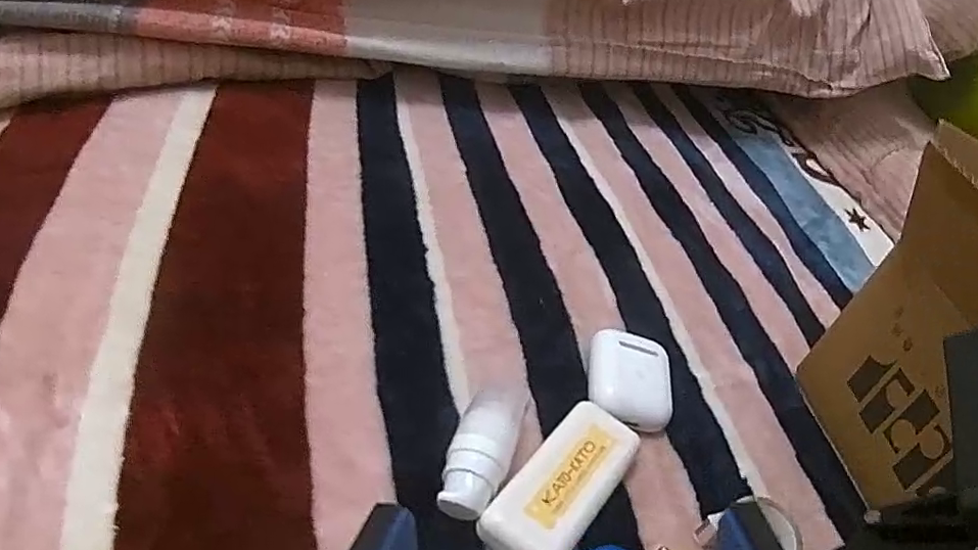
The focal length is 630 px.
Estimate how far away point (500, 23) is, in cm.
43.6
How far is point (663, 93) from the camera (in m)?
0.633
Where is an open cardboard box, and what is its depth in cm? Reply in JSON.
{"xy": [896, 355], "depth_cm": 29.5}
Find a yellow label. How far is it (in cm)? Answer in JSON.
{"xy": [558, 489], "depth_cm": 24.1}
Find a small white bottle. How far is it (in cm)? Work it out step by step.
Position in the image: (477, 458)
Endpoints: (449, 445), (511, 464)
Apparent size = √((511 - 449)² + (464 - 445)²) = 65 px
True size ≈ 2.5 cm
Depth = focal length × true size / apparent size = 630 × 2.5 / 65 = 24.2 cm
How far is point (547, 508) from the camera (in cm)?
23.3
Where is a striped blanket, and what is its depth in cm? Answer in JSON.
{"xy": [159, 375], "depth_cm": 21.7}
